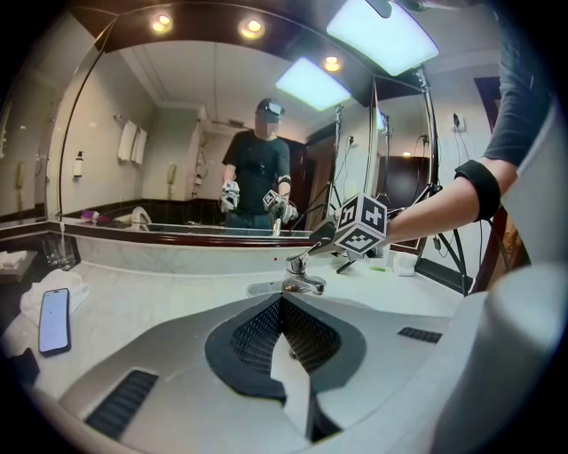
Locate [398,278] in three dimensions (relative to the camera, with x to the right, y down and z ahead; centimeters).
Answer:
(55.5, 25.2, 47.9)

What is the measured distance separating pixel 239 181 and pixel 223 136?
57.33 inches

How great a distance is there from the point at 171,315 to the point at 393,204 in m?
1.194

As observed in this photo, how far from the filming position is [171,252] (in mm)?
320

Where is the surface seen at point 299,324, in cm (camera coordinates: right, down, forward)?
(1.3, 6.7, 7.7)

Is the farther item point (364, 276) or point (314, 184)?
point (314, 184)

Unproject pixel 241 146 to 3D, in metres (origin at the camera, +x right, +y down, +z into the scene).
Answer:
(-0.293, -0.600, 0.910)

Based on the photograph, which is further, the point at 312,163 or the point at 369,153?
the point at 312,163

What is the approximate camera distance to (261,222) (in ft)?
3.683

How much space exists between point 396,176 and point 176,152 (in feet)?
7.100

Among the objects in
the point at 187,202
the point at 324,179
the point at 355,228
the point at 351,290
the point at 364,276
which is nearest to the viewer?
the point at 355,228

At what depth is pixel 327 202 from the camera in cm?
79.2

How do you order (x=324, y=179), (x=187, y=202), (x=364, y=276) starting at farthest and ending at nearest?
(x=324, y=179) > (x=187, y=202) > (x=364, y=276)

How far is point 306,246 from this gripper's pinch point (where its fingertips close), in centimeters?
39.1

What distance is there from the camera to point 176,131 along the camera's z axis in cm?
115.2

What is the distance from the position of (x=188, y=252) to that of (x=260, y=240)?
22.1 cm

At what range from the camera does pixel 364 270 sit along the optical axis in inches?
22.07

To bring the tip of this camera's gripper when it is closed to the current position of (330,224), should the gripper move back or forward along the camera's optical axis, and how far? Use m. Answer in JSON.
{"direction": "forward", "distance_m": 0.215}

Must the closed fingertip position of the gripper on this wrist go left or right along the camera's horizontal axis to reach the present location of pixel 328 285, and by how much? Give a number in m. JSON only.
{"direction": "right", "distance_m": 0.162}

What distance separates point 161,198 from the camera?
4.205ft

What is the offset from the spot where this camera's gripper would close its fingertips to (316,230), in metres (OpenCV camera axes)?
(0.091, -0.038, 0.251)

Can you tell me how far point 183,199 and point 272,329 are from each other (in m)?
1.833

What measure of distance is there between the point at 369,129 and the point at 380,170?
369mm

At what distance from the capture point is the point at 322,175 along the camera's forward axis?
6.712ft

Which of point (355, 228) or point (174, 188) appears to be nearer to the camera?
point (355, 228)

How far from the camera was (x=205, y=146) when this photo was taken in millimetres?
1710

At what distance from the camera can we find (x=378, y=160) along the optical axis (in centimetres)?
78.5
